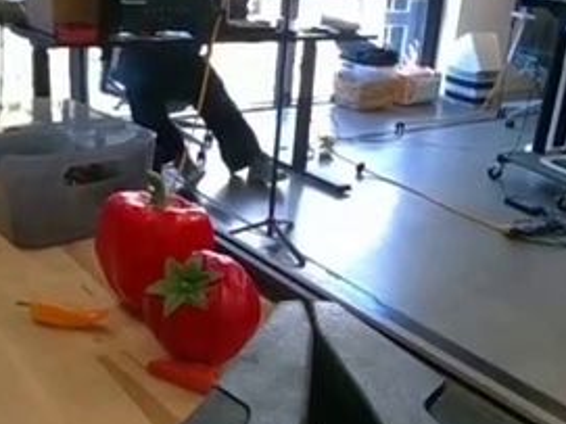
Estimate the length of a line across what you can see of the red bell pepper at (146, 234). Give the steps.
True span ≈ 7.6 cm
Edge pixels: (104, 273), (183, 201)
Span in pixels = √((183 - 104)² + (273 - 201)²) = 107 px
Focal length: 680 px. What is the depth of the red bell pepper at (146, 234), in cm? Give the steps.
Depth = focal length × true span / span in pixels = 680 × 7.6 / 107 = 48.3 cm
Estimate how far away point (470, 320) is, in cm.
227.0
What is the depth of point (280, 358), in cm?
8.2
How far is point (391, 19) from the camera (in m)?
5.184
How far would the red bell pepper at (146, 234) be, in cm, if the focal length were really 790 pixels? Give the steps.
Depth = focal length × true span / span in pixels = 790 × 7.6 / 107 = 56.1 cm
